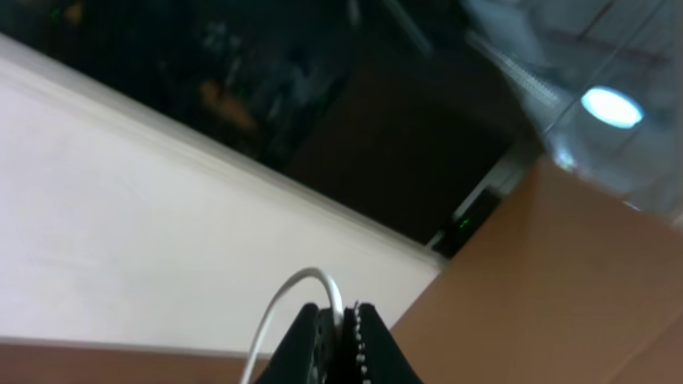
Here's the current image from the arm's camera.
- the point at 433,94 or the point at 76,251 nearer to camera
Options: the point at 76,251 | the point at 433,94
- the point at 76,251
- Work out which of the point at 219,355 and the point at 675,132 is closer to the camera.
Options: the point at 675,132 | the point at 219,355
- the point at 219,355
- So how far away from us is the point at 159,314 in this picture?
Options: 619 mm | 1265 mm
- 619 mm
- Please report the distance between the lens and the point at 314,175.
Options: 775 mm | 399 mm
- 775 mm
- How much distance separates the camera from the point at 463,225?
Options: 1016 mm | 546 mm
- 1016 mm
